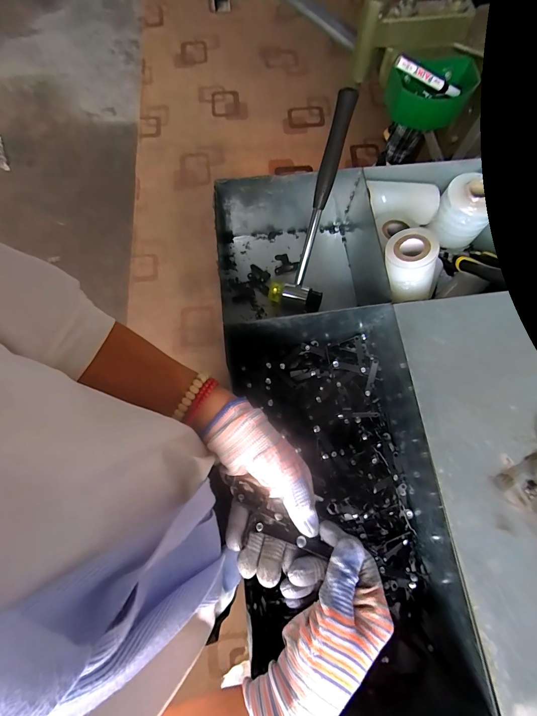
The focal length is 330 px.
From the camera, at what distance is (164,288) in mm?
1438

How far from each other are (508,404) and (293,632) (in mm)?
299

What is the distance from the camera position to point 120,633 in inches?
5.55

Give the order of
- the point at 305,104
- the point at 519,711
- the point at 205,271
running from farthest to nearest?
the point at 305,104
the point at 205,271
the point at 519,711

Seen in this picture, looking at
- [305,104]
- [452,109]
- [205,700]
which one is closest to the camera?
[205,700]

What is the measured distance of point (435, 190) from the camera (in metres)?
0.460

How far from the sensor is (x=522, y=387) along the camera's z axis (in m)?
0.355

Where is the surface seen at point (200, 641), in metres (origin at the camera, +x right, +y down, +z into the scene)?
(-0.052, 0.215, 0.254)

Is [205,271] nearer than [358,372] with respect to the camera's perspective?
No

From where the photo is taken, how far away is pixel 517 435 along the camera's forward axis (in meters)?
0.343

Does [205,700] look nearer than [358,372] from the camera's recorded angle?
Yes

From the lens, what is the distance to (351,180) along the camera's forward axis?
1.540 feet

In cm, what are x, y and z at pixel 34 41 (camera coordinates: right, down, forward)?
(-120.3, -163.0, 172.2)

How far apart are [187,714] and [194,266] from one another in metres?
1.395

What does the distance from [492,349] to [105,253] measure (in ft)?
5.364

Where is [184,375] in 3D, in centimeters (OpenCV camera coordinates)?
(-7.8, 1.6, 31.2)

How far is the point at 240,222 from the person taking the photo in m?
0.546

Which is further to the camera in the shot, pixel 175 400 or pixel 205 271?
pixel 205 271

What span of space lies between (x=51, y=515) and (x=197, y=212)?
60.99 inches

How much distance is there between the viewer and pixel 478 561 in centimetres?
31.4

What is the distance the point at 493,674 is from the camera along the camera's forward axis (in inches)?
11.35

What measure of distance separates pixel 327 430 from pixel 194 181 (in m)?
1.485

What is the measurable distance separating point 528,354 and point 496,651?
0.283m
